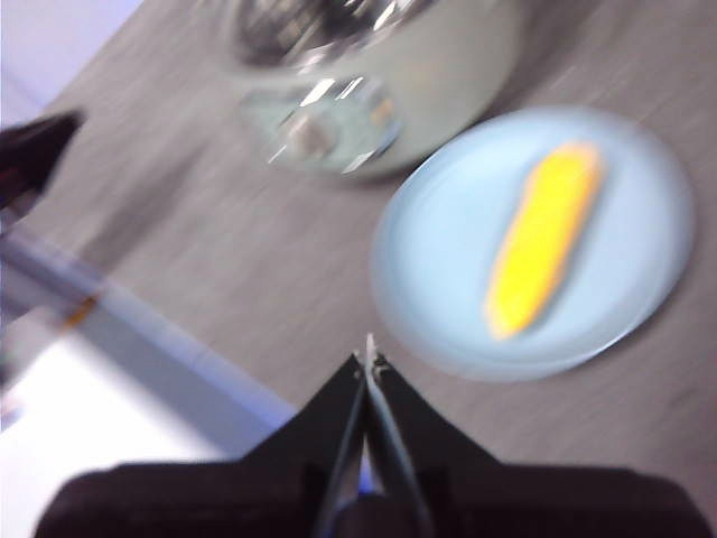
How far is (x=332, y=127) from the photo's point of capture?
36.4cm

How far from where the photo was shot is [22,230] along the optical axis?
607 mm

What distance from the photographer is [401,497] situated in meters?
0.08

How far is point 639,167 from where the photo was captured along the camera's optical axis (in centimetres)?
34.9

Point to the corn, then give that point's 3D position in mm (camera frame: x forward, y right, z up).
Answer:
[543,238], at (323, 113, 19)

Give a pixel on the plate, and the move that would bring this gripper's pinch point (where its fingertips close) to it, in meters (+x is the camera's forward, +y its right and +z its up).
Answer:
(437, 258), offset (0.249, 0.053, 0.033)

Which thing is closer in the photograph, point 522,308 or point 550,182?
point 522,308

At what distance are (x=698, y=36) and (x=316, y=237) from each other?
34.9cm

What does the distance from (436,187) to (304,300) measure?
5.57 inches

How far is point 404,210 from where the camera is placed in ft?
1.31

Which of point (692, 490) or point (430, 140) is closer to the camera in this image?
point (692, 490)

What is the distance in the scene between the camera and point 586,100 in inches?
16.21

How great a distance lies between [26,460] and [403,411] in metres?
0.47

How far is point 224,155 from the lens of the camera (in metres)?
0.54

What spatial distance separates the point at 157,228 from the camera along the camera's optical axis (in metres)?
0.52

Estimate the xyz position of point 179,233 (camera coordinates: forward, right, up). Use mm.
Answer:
(506, -188, 34)

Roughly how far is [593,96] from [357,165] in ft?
0.65

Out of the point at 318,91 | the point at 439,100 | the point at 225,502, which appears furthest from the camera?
the point at 439,100

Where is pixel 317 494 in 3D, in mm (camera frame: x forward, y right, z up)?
(66, -6, -29)
